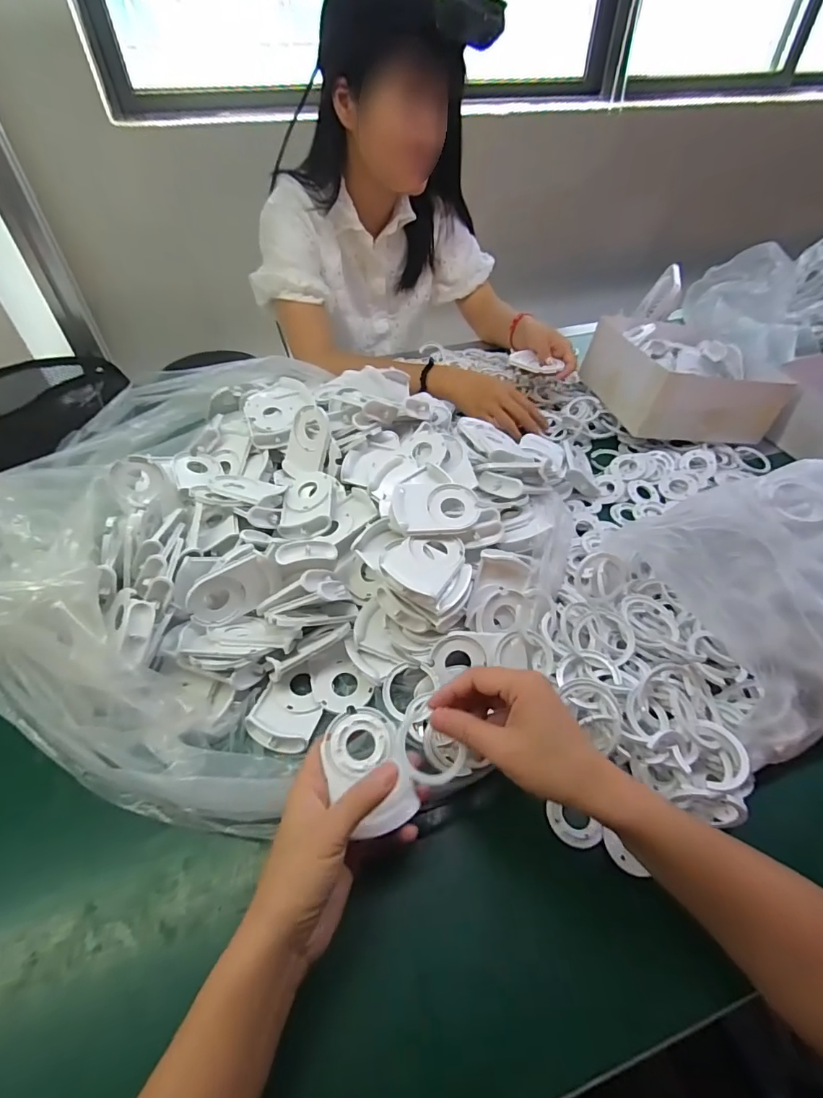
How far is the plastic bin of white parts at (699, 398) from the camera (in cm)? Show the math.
Edge pixels: (583, 359), (771, 429)
Real size ≈ 29.6 cm
Size in pixels = sqrt((771 - 583)^2 + (429 - 359)^2) = 201 px
Focal length ≈ 470 px
Distance from the camera = focal length * real size / size in pixels = 470 * 29.6 / 201 = 69.2 cm
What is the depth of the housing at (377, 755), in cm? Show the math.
Edge pixels: (350, 713), (386, 835)
Real size ≈ 9.0 cm
Size in pixels = sqrt((386 - 350)^2 + (835 - 713)^2) = 127 px
Distance from the camera = focal length * real size / size in pixels = 470 * 9.0 / 127 = 33.3 cm
